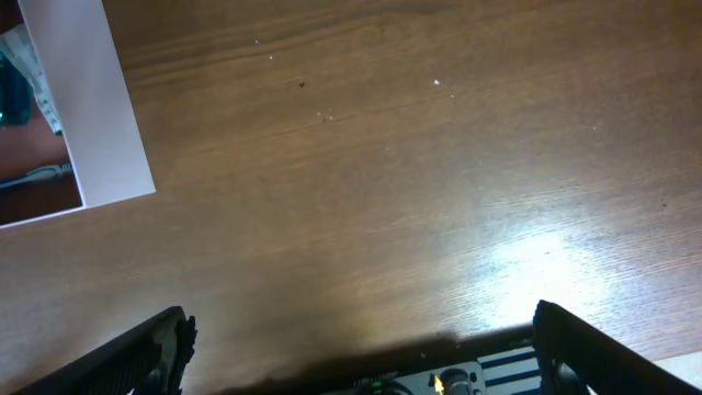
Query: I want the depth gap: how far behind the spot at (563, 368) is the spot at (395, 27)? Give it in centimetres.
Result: Approx. 23.4 cm
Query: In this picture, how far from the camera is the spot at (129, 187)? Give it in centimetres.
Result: Approx. 32.8 cm
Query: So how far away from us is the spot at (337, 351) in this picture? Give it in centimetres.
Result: Approx. 36.0 cm
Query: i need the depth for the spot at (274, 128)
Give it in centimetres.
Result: Approx. 32.9 cm
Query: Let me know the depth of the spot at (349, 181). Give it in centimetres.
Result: Approx. 33.6 cm
